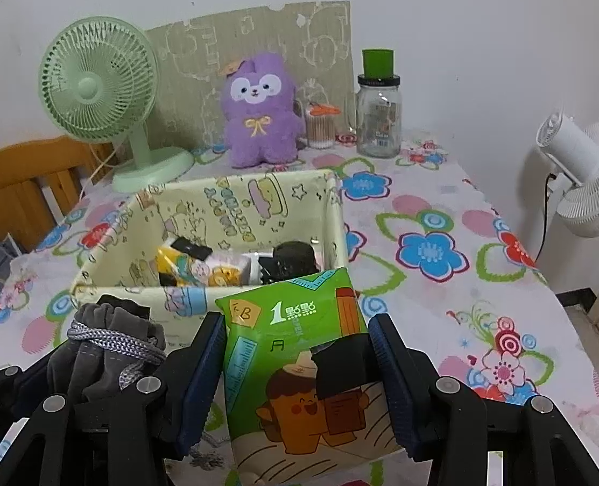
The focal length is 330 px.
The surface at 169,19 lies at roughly 51.4 cm from the camera.
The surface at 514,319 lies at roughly 25.4 cm from the camera.
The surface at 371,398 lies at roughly 8.8 cm from the camera.
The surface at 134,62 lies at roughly 39.4 cm from the camera.
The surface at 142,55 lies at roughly 39.7 cm from the camera.
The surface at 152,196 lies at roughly 31.2 cm from the camera.
